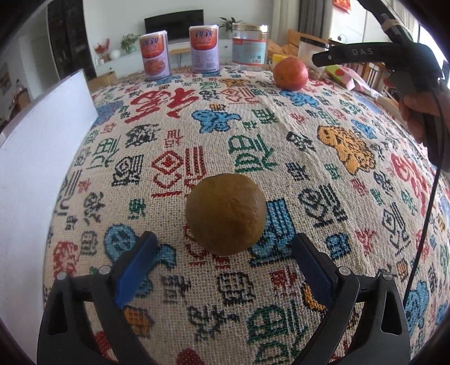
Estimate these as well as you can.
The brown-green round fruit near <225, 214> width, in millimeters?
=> Around 44 millimeters across.
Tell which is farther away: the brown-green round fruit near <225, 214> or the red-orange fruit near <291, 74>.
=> The red-orange fruit, it's more distant.
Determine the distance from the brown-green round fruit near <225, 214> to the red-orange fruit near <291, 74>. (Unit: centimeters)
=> Estimated: 28.3 centimeters.
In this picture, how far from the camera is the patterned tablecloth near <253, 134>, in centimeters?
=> Close to 18.5 centimeters.
